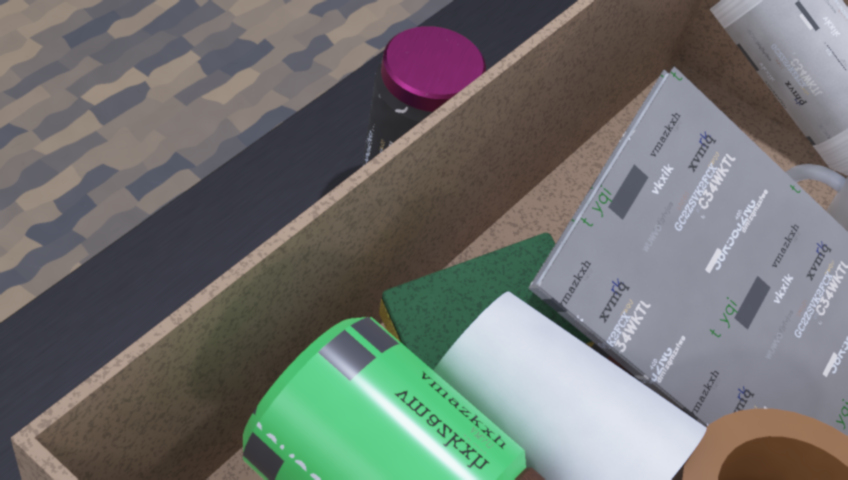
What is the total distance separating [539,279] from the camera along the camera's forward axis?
0.59 metres

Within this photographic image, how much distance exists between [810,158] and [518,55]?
1.066ft

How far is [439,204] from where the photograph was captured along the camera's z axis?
68.9 cm

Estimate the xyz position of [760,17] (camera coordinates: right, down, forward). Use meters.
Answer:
(0.200, -0.132, 0.710)

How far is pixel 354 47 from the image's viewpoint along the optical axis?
188.6cm

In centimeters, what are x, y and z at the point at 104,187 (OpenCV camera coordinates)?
(-43.9, -7.2, 164.4)

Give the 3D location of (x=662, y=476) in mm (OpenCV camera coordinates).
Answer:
(104, 103, 521)

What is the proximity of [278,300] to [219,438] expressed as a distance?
0.316ft

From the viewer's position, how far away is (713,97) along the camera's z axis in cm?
90.4

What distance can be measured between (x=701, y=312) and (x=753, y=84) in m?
0.33

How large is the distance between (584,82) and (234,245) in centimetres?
24.7

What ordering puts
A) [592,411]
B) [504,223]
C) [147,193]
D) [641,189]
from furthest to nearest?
[147,193]
[504,223]
[641,189]
[592,411]

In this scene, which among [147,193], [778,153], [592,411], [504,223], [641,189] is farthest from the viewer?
[147,193]

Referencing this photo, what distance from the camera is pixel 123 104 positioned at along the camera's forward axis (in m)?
1.74

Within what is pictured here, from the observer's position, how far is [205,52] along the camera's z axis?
1.83 metres

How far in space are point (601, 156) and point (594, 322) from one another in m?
0.28

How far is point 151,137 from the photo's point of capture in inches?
67.39

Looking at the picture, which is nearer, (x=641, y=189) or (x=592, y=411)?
(x=592, y=411)

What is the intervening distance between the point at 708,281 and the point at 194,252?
32.0 centimetres

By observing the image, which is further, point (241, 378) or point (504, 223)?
point (504, 223)

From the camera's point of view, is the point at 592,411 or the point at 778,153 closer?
the point at 592,411

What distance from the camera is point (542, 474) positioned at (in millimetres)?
537

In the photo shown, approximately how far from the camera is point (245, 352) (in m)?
0.59
